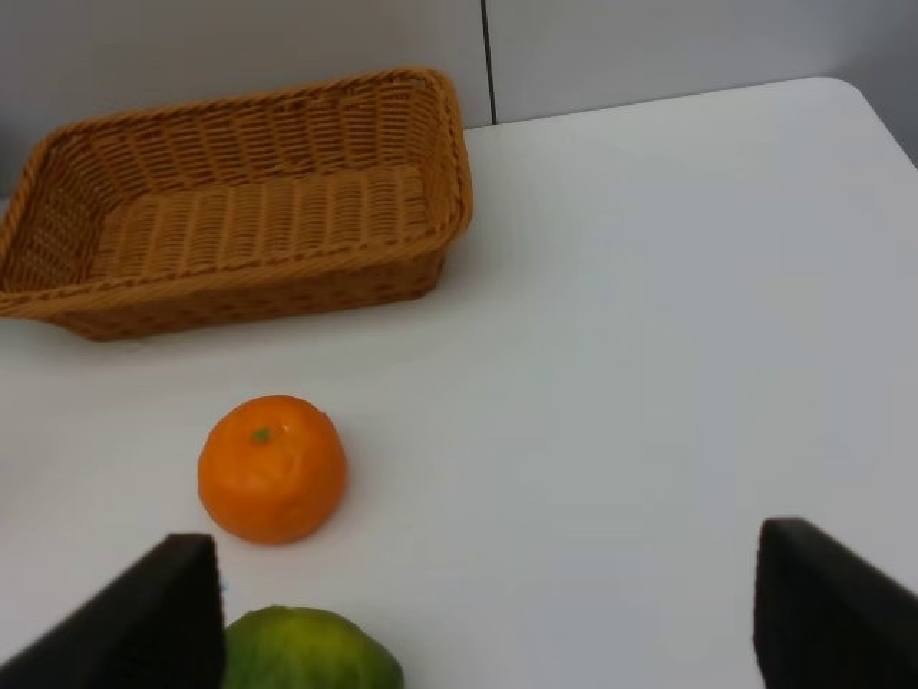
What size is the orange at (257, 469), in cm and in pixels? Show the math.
True span ~ 7.1 cm
Opposite edges: (198, 469), (346, 469)
Span in the image = 346 - 198 = 148 px
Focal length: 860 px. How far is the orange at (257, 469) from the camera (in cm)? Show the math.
Distance from the camera = focal length * true span / span in the image = 860 * 7.1 / 148 = 41.3 cm
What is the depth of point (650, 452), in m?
0.454
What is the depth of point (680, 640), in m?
0.384
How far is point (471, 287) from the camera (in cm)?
55.7
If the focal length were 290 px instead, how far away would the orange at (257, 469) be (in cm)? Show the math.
Distance from the camera = focal length * true span / span in the image = 290 * 7.1 / 148 = 13.9 cm
